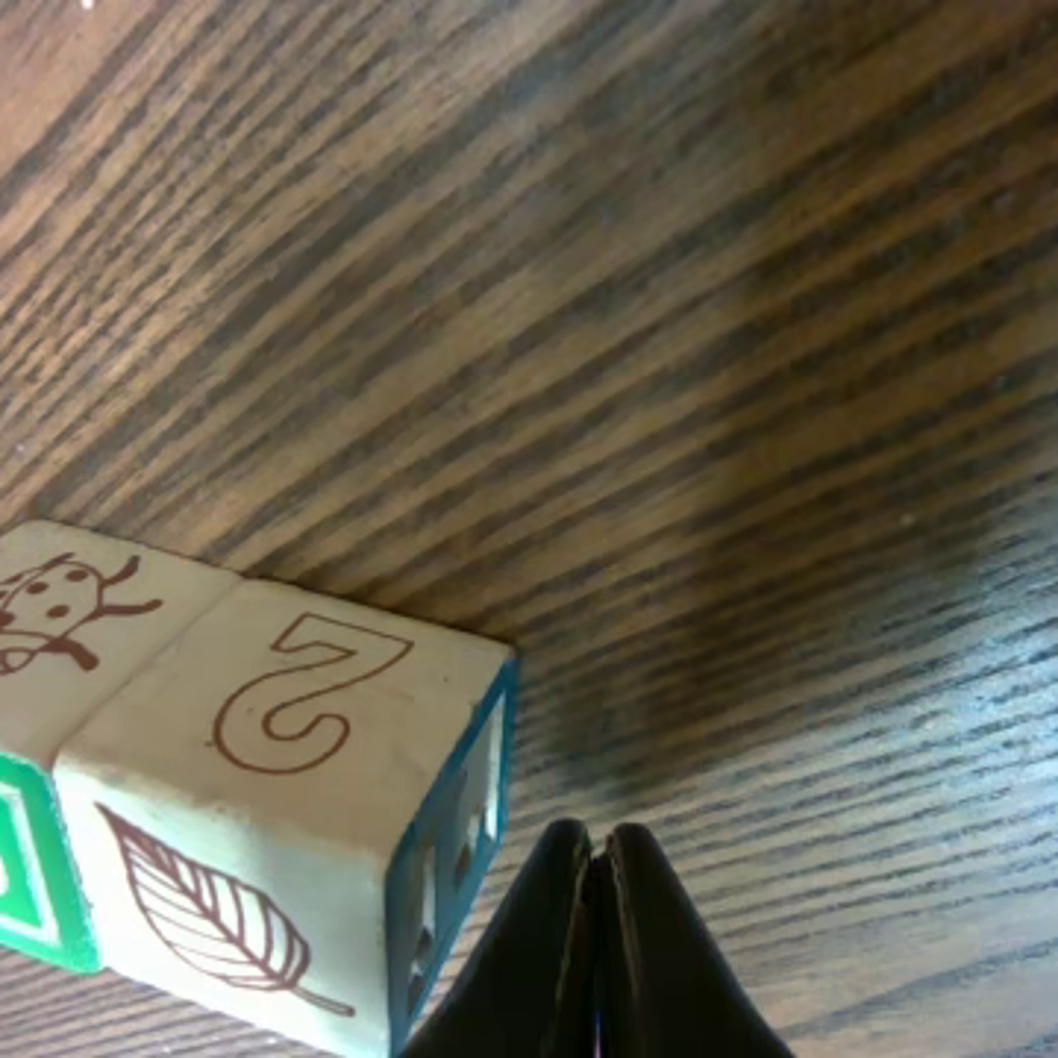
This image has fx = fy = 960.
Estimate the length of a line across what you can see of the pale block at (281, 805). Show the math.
True span: about 4.0 cm
Opposite edges: (72, 741), (485, 868)
Span in the image = sqrt((485 - 72)^2 + (868 - 741)^2) = 432 px
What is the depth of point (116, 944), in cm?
8.7
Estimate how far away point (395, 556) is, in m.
0.097
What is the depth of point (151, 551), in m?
0.105
